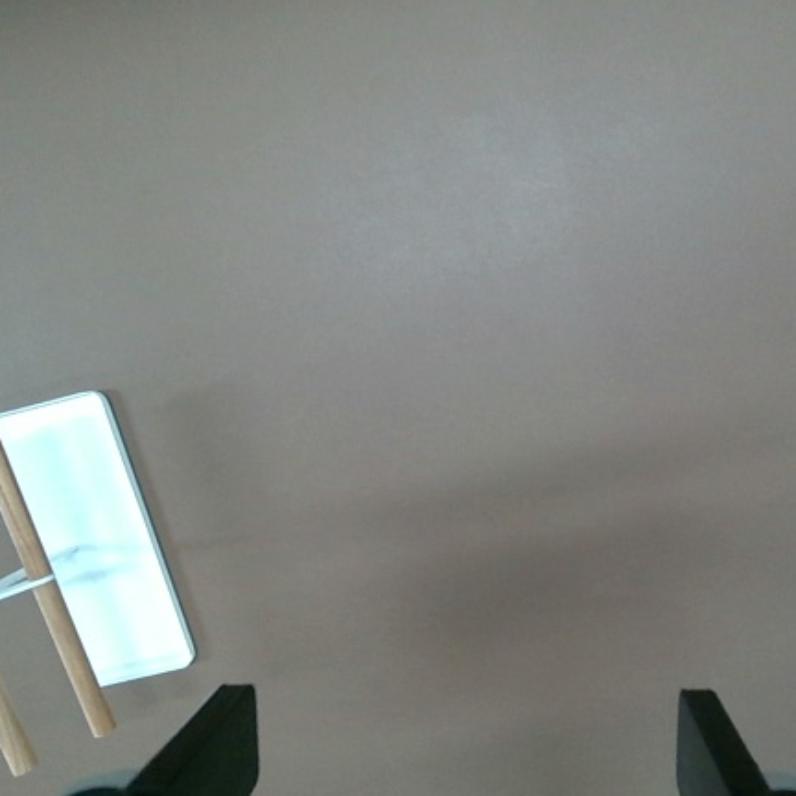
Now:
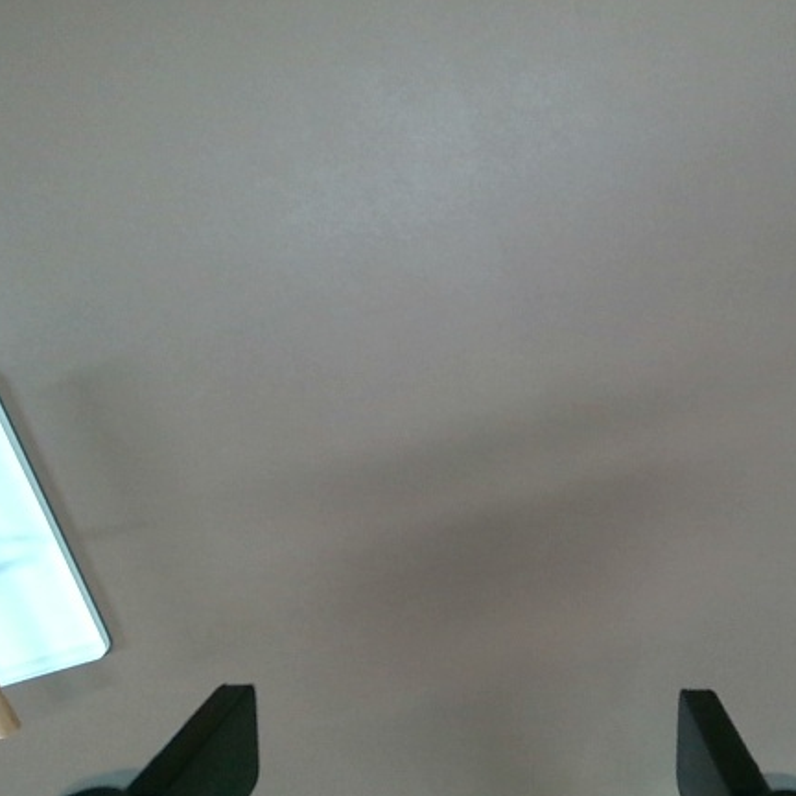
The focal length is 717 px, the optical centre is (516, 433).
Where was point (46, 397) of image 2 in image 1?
[156, 415]
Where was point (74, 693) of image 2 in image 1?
[158, 700]
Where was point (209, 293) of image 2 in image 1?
[312, 324]
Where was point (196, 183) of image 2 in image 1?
[307, 221]
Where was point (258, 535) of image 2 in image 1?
[342, 556]
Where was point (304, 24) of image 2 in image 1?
[417, 78]
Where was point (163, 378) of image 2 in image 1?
[263, 402]
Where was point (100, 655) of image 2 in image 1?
[185, 664]
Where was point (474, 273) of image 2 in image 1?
[564, 313]
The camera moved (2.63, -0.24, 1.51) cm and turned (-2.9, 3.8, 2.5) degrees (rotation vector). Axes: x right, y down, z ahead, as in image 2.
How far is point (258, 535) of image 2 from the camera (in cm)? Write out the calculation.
Match in image 1: (342, 556)
Lens distortion: small
Corrected for the turn = (342, 556) rotated by (2.9, -3.8, -2.5) degrees = (297, 529)
Shift in x = 297 − 258 = 39 px
Pixels from centre = 297 − 516 = -219 px
Depth = (focal length × move right − pixels from centre × move ahead) / shift = (717 × 2.63 − (-219) × 1.51) / 39 = (1885.71 − (-330.69)) / 39 = 2216.4 / 39 = 56.8 cm
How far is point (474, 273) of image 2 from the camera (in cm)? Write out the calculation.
Match in image 1: (564, 313)
Lens distortion: small
Corrected for the turn = (564, 313) rotated by (2.9, -3.8, -2.5) degrees = (511, 275)
Shift in x = 511 − 474 = 37 px
Pixels from centre = 511 − 516 = -5 px
Depth = (focal length × move right − pixels from centre × move ahead) / shift = (717 × 2.63 − (-5) × 1.51) / 37 = (1885.71 − (-7.55)) / 37 = 1893.26 / 37 = 51.2 cm
